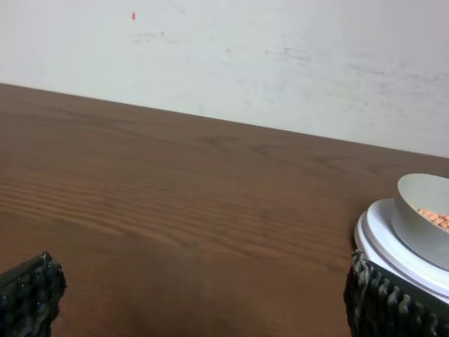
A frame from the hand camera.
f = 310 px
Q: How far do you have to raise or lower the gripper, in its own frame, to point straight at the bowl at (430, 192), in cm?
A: Go 10.7 cm down.
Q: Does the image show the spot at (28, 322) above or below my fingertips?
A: The spot at (28, 322) appears below the fingertips in the image.
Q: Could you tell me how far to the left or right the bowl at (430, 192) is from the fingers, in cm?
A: 26.3 cm right or so.
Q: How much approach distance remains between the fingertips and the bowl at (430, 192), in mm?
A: The bowl at (430, 192): 234 mm.
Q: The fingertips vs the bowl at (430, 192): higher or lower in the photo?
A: In the photo, the fingertips appear lower than the bowl at (430, 192).
